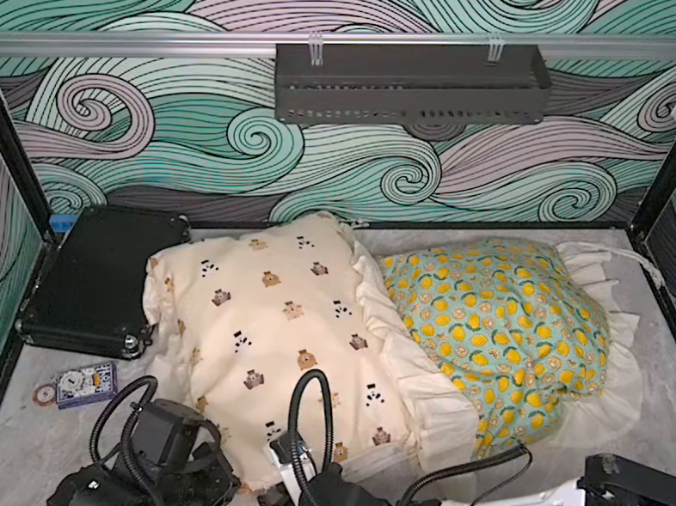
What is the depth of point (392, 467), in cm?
91.5
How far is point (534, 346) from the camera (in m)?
0.941
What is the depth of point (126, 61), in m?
1.021
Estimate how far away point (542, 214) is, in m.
1.277
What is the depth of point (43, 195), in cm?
121.7
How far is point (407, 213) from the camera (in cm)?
124.5
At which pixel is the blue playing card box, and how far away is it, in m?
(88, 383), 0.989 m
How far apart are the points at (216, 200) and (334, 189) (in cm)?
23.7
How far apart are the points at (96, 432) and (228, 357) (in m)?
0.248
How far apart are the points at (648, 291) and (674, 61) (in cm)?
39.5
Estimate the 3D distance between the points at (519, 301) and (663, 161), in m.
0.459
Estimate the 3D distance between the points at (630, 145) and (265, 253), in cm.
70.6
